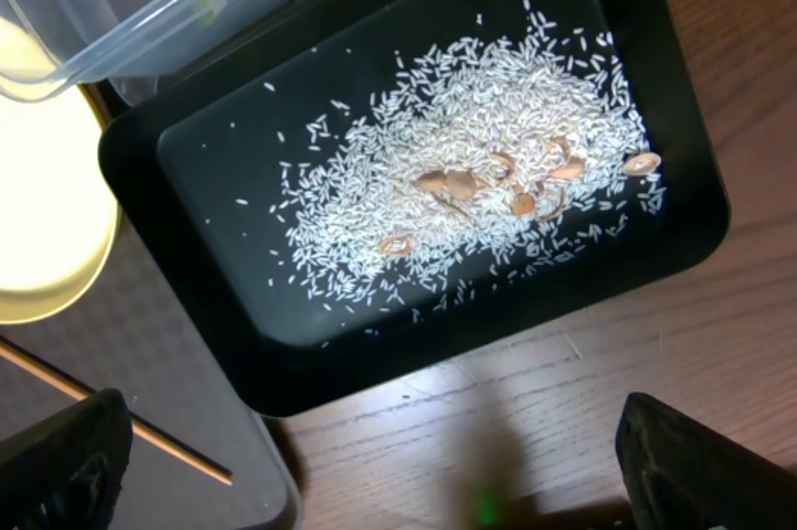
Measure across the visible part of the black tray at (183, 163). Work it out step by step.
Real size ≈ 27.1 cm
Opposite edges: (158, 261), (683, 64)
Size in pixels = √((683 - 158)² + (261 - 64)²) = 561 px
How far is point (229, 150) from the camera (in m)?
0.28
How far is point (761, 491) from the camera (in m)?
0.06
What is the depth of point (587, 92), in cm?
25.1
